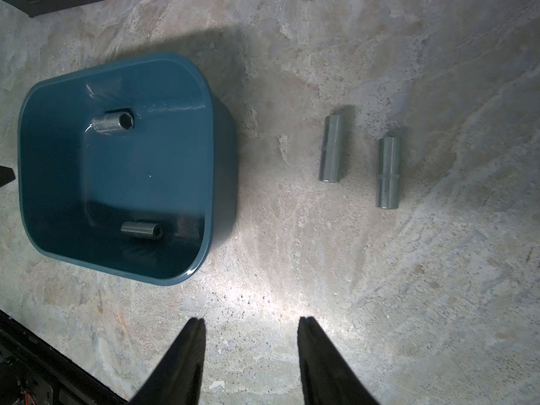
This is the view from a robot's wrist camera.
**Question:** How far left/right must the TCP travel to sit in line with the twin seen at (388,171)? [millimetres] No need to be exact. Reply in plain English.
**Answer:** 97 mm to the right to line up with the twin seen at (388,171).

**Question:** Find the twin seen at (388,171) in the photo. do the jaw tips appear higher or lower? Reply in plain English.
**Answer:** In the photo, the jaw tips appear lower than the twin seen at (388,171).

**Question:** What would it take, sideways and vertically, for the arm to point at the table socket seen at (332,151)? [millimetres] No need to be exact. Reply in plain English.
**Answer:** You'd go 63 mm to the right and 42 mm up.

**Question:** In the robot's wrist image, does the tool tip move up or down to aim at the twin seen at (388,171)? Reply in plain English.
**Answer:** Go up to aim at the twin seen at (388,171).

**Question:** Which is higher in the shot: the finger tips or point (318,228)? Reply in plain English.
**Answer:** Point (318,228) is higher in the shot.

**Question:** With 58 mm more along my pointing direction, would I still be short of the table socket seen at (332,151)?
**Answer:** Yes

